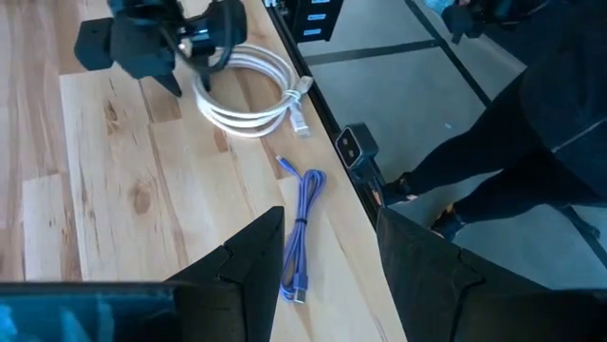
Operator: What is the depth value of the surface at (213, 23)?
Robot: approx. 33.4 cm
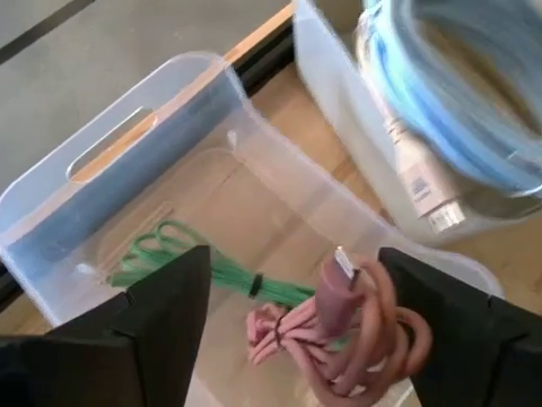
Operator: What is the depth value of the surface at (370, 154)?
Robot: approx. 21.3 cm
